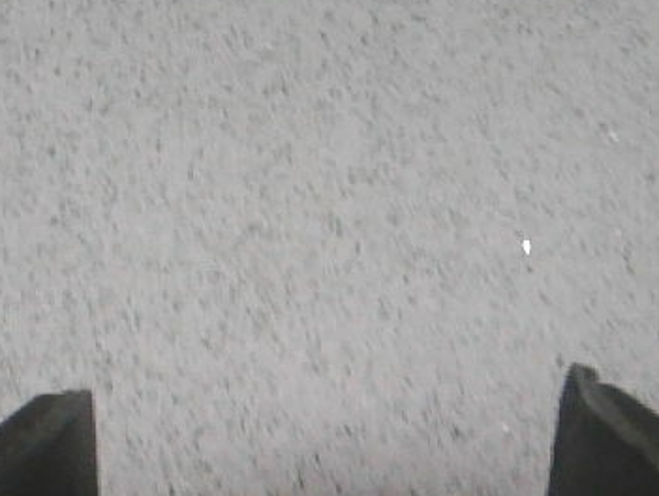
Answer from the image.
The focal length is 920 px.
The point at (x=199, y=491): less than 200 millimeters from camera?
No.
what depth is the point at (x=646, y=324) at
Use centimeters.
Its depth is about 29.6 centimeters.
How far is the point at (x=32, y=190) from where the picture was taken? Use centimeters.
Depth: 31.9 centimeters.
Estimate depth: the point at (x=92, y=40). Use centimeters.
34.9 centimeters, roughly.
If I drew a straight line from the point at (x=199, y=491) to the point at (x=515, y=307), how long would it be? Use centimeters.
I'd say 11.4 centimeters.
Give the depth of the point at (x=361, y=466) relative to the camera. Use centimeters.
It's 27.5 centimeters away.
